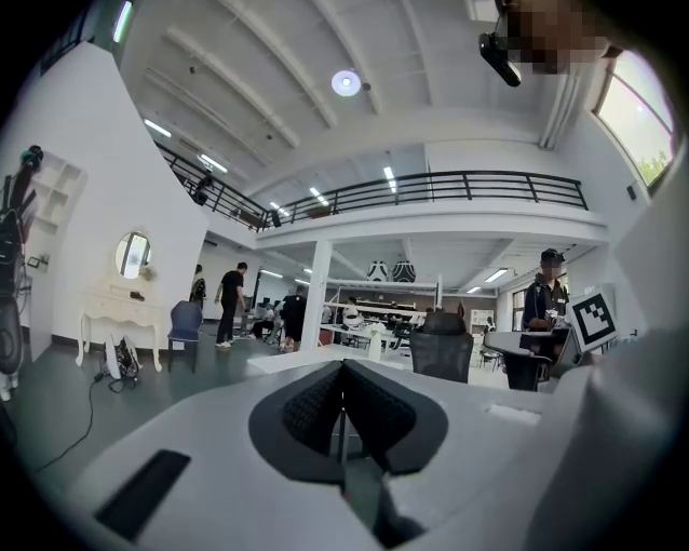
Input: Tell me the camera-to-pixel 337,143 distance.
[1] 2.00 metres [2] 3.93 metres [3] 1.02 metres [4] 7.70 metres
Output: 2
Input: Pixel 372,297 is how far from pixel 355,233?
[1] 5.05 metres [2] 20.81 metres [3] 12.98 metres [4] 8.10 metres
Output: 1
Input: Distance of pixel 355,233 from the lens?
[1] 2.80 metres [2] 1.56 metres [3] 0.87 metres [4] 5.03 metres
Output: 1
